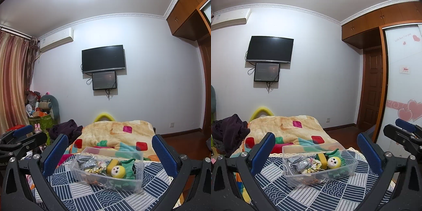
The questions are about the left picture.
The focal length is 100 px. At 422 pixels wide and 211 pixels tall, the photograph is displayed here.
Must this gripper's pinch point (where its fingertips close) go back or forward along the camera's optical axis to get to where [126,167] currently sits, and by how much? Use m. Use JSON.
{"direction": "forward", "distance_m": 0.167}

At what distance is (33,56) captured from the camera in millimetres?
1655

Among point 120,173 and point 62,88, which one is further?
point 62,88

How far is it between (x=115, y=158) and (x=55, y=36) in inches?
90.80

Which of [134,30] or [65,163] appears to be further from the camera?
[134,30]

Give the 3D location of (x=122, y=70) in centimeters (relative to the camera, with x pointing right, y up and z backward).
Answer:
(27.9, 57.7, -157.9)

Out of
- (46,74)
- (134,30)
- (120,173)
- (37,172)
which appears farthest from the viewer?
(46,74)

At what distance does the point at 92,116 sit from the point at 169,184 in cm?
163.4

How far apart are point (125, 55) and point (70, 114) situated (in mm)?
1468

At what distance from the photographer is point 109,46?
1.48m

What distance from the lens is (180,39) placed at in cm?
126.5

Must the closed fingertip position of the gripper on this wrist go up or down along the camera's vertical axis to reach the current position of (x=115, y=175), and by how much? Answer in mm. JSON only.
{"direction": "down", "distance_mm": 175}

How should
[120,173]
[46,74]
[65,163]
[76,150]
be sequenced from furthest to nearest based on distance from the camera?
[46,74] → [76,150] → [65,163] → [120,173]

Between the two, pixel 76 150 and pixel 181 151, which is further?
pixel 181 151

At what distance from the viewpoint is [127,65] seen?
61.07 inches

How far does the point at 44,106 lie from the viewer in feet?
5.51

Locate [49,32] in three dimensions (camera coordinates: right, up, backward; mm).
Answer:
(-1369, 1761, -1652)

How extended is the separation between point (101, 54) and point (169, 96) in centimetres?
138.8

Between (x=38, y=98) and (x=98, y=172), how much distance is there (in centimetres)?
203.8

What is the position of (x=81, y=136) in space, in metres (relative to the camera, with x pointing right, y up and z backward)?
(-0.222, -0.276, -0.859)

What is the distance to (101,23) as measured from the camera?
4.885 feet

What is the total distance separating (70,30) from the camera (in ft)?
4.86

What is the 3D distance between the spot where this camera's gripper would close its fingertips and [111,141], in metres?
0.63

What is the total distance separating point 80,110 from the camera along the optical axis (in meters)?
1.79

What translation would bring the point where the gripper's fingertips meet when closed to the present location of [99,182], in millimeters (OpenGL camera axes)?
(-28, -215, -131)

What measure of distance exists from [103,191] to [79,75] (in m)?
1.73

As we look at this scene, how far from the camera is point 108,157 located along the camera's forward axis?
1.491ft
